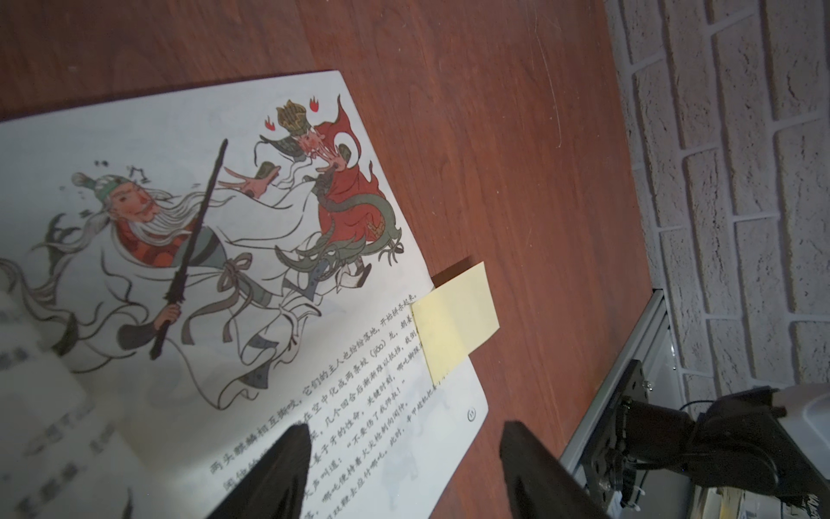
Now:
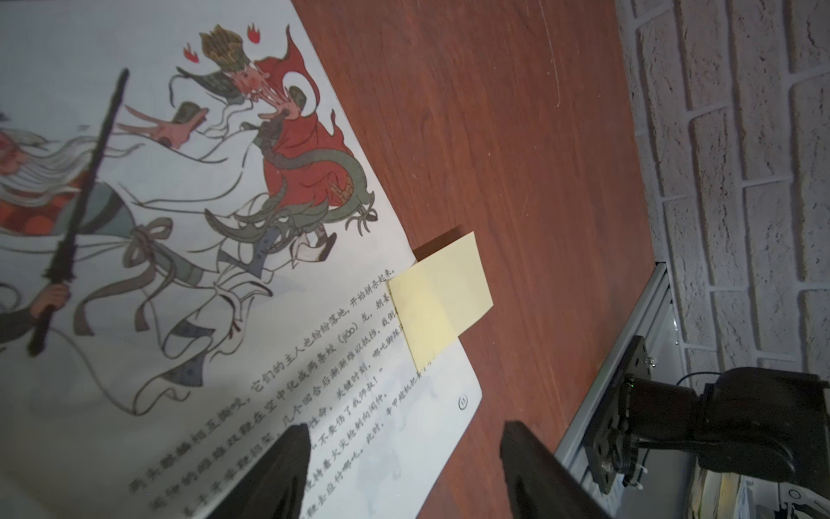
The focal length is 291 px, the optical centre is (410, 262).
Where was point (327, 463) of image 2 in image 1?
[358, 461]
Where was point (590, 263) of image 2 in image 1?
[589, 289]
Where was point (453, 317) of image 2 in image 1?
[464, 337]
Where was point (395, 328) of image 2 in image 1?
[416, 346]
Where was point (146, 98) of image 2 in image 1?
[238, 160]
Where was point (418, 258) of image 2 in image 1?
[435, 285]
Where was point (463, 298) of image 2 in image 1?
[473, 320]
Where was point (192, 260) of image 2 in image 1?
[264, 286]
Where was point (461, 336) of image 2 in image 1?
[470, 355]
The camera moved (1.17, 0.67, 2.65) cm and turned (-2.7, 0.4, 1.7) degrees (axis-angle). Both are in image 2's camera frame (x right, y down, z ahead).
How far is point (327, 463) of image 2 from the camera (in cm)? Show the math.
Match in image 1: (358, 461)
Lens distortion: small, but non-square pixels can throw off triangulation
Depth ≈ 13.1 cm
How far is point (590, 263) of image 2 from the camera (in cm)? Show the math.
Match in image 1: (589, 289)
Lens distortion: small
Corrected for the turn = (589, 289) rotated by (2.7, -0.4, -1.7) degrees = (586, 270)
Parallax in y = 270 - 263 = 7 px, too small to triangulate
Depth ≈ 32.6 cm
